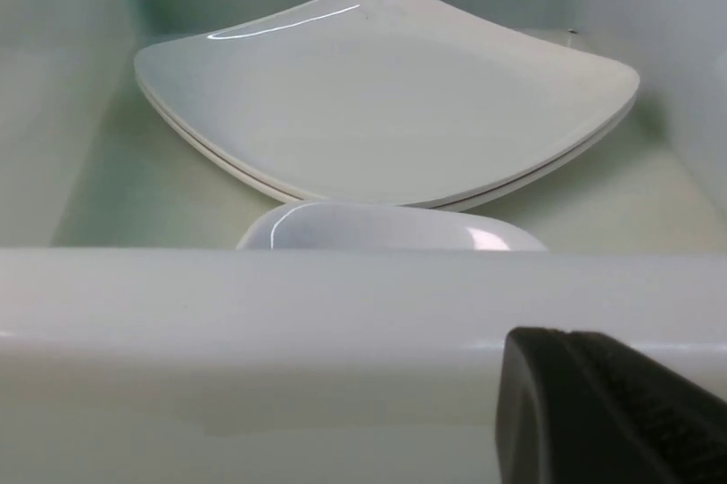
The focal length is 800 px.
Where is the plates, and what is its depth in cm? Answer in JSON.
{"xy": [384, 92], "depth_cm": 49.3}
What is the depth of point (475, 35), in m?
0.541
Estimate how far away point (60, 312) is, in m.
0.141
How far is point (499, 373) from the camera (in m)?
0.131
